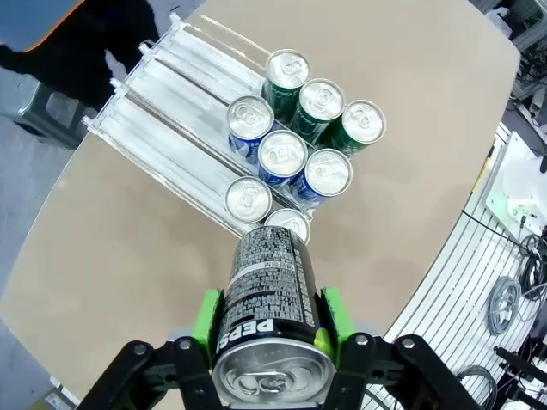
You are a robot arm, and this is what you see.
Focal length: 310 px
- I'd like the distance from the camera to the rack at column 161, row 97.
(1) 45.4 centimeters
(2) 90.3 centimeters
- 1
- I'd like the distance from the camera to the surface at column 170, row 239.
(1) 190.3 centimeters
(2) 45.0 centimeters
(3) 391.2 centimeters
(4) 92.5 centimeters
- 2
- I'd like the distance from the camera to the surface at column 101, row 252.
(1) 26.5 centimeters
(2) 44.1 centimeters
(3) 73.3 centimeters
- 2
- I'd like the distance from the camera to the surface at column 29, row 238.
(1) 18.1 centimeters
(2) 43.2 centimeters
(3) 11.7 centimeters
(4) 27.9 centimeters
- 2
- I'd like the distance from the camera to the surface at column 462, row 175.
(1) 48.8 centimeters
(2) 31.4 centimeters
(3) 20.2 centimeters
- 1
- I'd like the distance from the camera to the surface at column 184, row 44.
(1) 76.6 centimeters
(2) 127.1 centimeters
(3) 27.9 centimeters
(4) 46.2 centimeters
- 4
